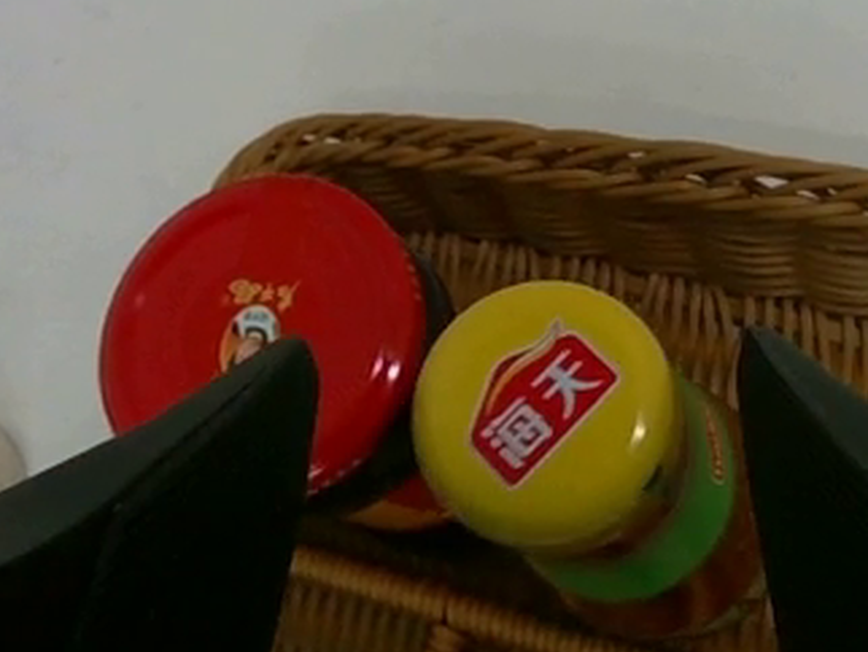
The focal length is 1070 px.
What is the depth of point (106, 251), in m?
0.387
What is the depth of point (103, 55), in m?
0.422
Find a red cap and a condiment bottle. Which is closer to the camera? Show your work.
Red cap: pixel (270, 257), depth ≈ 20.8 cm
Condiment bottle: pixel (570, 445), depth ≈ 12.7 cm
Comparison: 12.7 < 20.8
Closer to the camera: condiment bottle
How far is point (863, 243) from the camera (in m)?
0.279
